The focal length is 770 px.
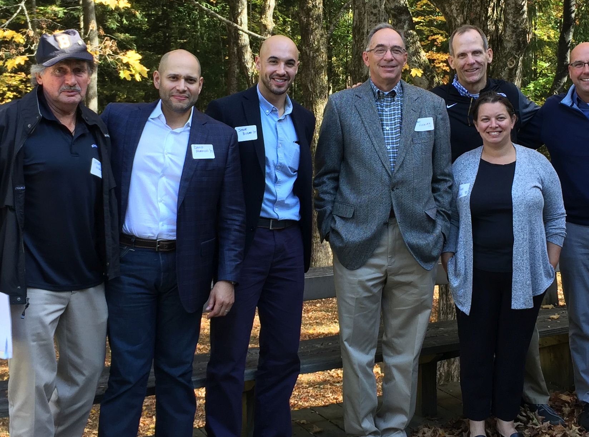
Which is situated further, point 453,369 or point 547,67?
point 547,67

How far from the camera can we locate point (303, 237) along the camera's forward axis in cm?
393

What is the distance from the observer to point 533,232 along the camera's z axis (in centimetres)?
387

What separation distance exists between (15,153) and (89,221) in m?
0.40

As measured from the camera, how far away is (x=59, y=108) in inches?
130

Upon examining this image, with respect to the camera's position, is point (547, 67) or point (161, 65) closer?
point (161, 65)

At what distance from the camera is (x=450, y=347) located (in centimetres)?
461

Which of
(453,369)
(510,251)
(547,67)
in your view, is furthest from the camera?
(547,67)

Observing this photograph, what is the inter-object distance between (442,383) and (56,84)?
395 centimetres

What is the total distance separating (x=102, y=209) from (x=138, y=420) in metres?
0.98

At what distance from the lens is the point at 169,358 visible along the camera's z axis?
3.57 m

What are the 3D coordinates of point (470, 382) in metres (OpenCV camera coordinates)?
(0.94, 0.87, 4.04)

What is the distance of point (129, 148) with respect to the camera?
3461mm

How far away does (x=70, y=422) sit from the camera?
11.4ft

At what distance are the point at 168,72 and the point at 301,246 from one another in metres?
1.09

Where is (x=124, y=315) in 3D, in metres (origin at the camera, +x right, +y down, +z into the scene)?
(-0.75, 0.42, 3.46)

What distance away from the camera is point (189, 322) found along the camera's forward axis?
358 cm

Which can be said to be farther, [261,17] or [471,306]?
[261,17]

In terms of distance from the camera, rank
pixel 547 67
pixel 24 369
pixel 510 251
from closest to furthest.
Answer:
pixel 24 369 → pixel 510 251 → pixel 547 67

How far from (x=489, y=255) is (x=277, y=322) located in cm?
113

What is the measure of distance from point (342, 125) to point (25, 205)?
5.15 feet

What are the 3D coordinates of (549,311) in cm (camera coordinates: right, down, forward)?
(183, 67, 542)

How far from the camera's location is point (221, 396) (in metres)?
3.76
